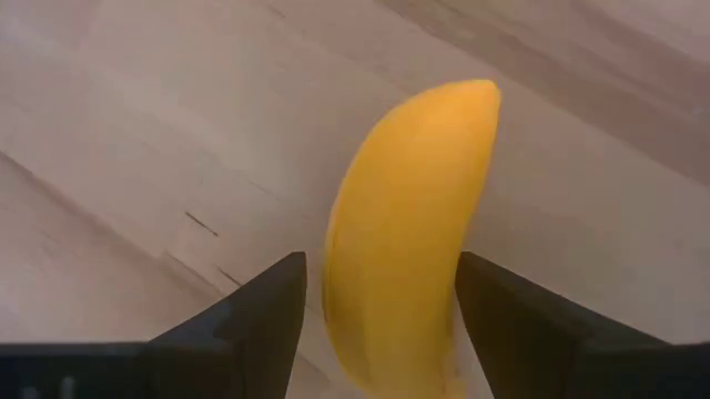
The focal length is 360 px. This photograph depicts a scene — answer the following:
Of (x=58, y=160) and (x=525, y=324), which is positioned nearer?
(x=525, y=324)

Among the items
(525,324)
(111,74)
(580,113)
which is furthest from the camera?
(111,74)

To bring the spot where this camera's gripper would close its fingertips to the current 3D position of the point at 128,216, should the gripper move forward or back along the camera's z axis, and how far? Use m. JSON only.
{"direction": "forward", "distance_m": 0.021}

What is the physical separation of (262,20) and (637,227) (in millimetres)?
132

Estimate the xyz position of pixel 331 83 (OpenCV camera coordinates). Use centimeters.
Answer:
(-0.7, -3.8, 11.6)

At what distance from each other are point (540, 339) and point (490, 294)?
1.8cm

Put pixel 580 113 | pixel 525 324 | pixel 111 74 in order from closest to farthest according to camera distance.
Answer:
pixel 525 324 → pixel 580 113 → pixel 111 74

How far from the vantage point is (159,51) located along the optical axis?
0.124 m

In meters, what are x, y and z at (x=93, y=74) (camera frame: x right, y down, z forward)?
(-0.094, -0.046, 0.129)

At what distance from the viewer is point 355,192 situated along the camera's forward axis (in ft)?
0.354

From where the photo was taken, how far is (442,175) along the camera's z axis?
0.102 m

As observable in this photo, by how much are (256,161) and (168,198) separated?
36 millimetres

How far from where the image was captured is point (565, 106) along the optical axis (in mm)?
105

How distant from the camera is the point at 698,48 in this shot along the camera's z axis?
0.325 feet

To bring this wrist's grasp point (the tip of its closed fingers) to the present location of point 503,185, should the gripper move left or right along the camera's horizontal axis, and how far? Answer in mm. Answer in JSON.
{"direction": "right", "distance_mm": 35}

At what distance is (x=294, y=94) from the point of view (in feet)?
0.386

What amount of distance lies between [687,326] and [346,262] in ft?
0.331

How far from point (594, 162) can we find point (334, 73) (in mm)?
83

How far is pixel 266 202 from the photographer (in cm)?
12.1

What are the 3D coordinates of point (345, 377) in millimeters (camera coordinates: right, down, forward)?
(-2, 60, 121)

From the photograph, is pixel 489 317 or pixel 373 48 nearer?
pixel 489 317

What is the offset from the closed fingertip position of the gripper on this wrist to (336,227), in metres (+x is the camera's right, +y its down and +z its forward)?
(-0.015, -0.010, 0.002)

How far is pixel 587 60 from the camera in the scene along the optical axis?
0.103 metres

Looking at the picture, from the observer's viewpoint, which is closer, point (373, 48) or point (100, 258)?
point (373, 48)

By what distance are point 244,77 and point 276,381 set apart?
0.094 metres

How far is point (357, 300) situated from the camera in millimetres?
108

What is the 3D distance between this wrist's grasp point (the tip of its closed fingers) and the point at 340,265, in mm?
14
